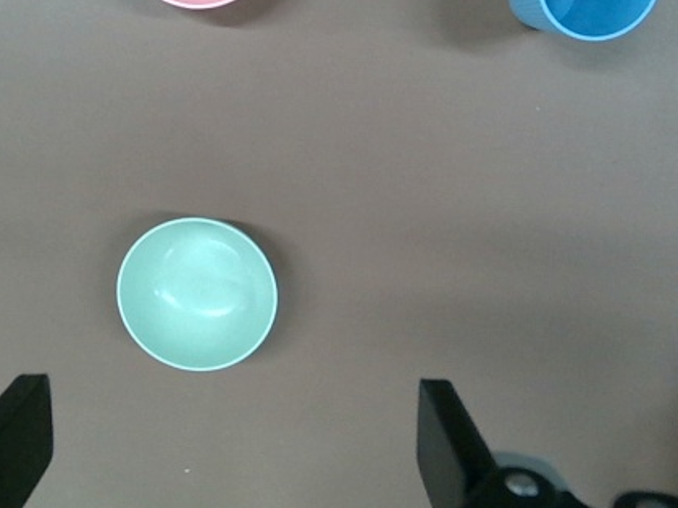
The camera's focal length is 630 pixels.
how much distance between gripper fingers and the green bowl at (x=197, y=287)
(in centimeters)
Answer: Distance is 42.2 centimetres.
